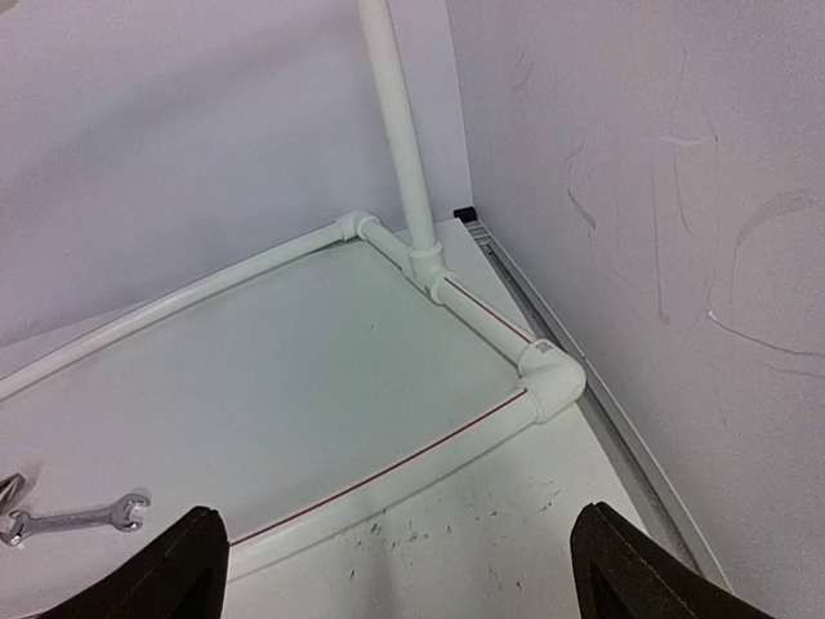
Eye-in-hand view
**Question:** Looking down the gripper's axis, how far ahead of the tips is the white pipe @ [377, 19]?
a) 609 millimeters
b) 297 millimeters
**Answer:** b)

**Question:** Identify whether the white pipe @ [377, 19] is left or right of the gripper in the image.
a) right
b) left
**Answer:** b)

**Question:** Looking at the wrist feed, should the fingers be moved up or down to point at the white pipe @ [377, 19]?
a) up
b) down
**Answer:** a)

